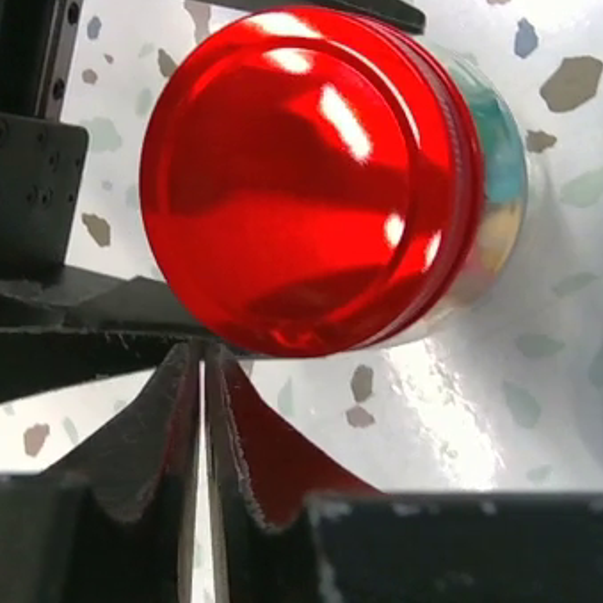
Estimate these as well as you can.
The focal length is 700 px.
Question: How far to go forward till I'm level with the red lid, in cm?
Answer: 1.1 cm.

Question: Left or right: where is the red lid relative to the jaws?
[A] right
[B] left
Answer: A

